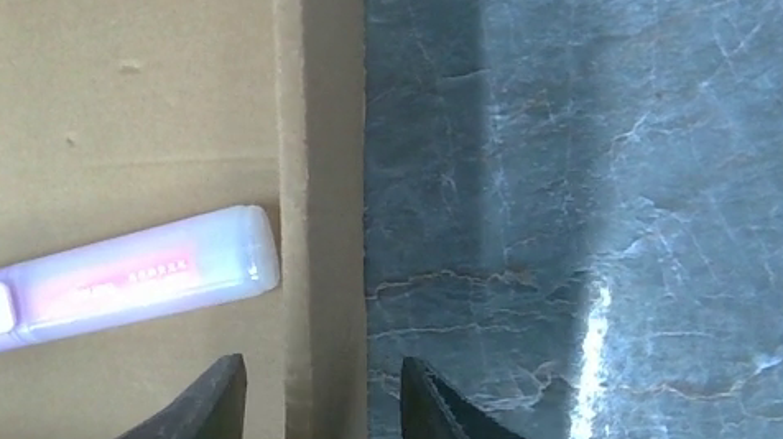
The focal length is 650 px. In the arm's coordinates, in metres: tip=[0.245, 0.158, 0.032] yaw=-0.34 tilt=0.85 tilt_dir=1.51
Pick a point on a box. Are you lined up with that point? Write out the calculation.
Box: at (55, 69)
Going straight down, the gripper lands at: (346, 356)
Offset right in the image ≈ -0.087 m
Offset up in the image ≈ 0.081 m
Image right, in the arm's axes = (cos(yaw), sin(yaw)) = (cos(-0.34), sin(-0.34)) = (0.943, -0.333)
Image up, in the arm's axes = (-sin(yaw), cos(yaw)) = (0.333, 0.943)
Move = offset right * image right + offset up * image up = -0.087 * (0.943, -0.333) + 0.081 * (0.333, 0.943) = (-0.055, 0.105) m
Target = tip + move = (0.245, 0.158) + (-0.055, 0.105) = (0.190, 0.263) m
Length of the move = sqrt((-0.055)^2 + 0.105^2) = 0.119 m
Lined up (within 0.02 m)? 0.119 >= 0.02, so no
